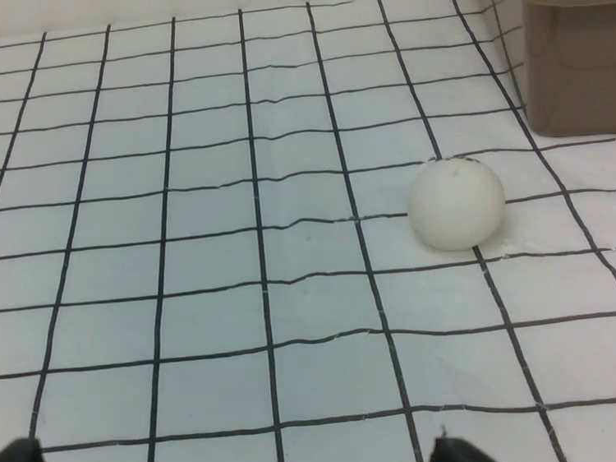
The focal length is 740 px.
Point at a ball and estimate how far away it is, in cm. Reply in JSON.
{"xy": [457, 202], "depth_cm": 31.1}
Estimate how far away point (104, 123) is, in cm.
45.3
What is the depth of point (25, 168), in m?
0.428
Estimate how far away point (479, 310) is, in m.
0.309
